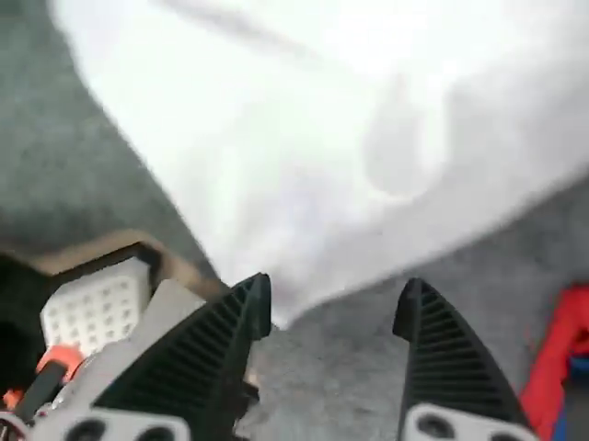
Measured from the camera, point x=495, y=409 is eight centimetres away.
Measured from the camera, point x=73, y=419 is seven centimetres away.
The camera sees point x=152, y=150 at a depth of nineteen centimetres.
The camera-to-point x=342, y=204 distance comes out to twenty centimetres.
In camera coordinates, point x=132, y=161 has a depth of nineteen centimetres.
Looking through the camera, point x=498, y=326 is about twenty-three centimetres away.
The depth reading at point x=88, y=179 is twenty centimetres.
